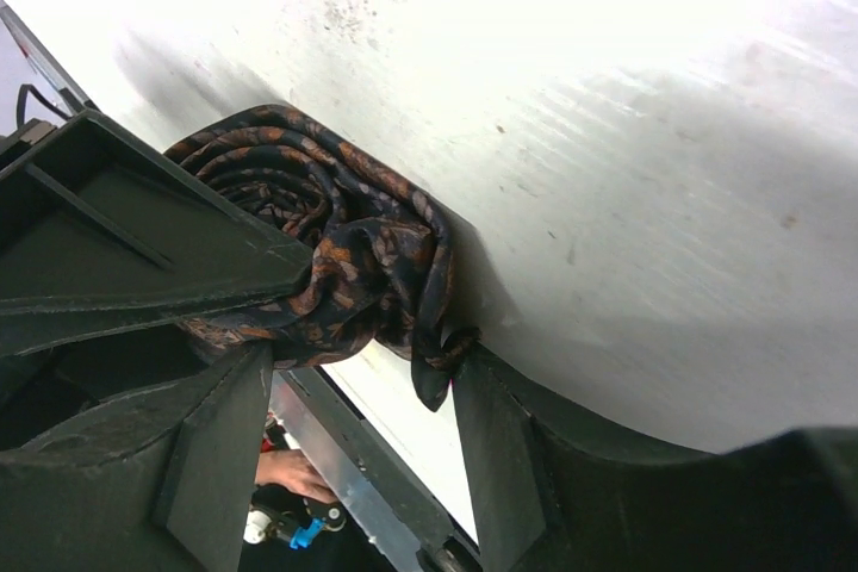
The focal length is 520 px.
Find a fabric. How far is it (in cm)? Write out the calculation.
Pixel: (267, 155)
Edges: (289, 367), (346, 142)
Size in pixels = √((346 − 289)² + (367 − 142)²) = 232 px
True size ≈ 6.6 cm
Depth = focal length × true size ÷ size in pixels = 520 × 6.6 ÷ 232 = 14.8 cm
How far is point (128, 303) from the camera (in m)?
0.12
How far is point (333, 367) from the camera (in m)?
0.31
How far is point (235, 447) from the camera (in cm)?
11.1
